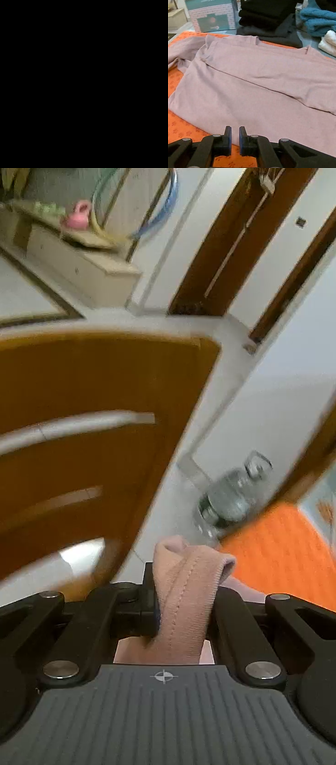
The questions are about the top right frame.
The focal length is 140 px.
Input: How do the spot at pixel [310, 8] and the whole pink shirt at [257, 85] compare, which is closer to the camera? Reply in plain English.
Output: The whole pink shirt at [257, 85], I think.
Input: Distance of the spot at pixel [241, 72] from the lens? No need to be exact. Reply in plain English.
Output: It's roughly 0.32 m from the lens.
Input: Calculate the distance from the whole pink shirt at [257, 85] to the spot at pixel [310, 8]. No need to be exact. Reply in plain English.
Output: ~0.31 m
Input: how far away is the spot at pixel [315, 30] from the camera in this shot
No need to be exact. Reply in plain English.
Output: About 0.38 m.
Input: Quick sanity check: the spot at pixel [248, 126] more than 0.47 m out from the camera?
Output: No
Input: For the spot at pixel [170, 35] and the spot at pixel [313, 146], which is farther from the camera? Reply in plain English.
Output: I'd go with the spot at pixel [170, 35].
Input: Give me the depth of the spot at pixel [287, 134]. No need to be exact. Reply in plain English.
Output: I'd estimate 0.23 m.
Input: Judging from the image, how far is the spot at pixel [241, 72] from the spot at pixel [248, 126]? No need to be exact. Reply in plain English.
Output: Somewhere around 0.13 m.
